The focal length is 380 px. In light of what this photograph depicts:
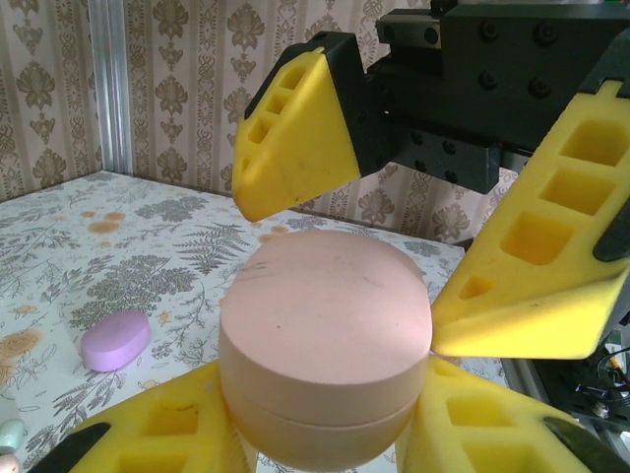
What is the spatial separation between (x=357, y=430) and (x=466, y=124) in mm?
118

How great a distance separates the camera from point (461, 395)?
0.069 m

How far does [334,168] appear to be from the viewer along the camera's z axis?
16.1 cm

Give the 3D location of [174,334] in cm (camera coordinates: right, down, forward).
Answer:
(-13.8, 9.4, 36.7)

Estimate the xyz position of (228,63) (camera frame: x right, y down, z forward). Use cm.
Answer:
(-16.1, -31.2, 68.6)

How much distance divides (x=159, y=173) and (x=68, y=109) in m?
0.194

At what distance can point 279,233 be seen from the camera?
61.2 cm

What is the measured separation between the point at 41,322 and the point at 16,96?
41.6cm

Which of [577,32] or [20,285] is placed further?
[20,285]

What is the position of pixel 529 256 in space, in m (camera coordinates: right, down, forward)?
(0.046, 0.004, 0.083)

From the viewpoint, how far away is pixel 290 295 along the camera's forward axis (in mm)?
70

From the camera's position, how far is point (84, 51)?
0.674 metres

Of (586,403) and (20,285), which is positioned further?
(20,285)

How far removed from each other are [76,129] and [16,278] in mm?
393

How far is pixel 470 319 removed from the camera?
7.7 centimetres

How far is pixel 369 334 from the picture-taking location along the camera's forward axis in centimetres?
6.3

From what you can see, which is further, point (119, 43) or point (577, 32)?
point (119, 43)

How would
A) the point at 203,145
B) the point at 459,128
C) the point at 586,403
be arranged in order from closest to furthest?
the point at 459,128 < the point at 586,403 < the point at 203,145

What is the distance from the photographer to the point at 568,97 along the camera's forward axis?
4.16 inches

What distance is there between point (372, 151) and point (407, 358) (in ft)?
0.421

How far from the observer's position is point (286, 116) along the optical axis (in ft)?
0.448

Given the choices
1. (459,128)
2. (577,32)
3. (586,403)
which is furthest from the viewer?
(586,403)

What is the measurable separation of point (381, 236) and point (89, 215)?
1.527ft
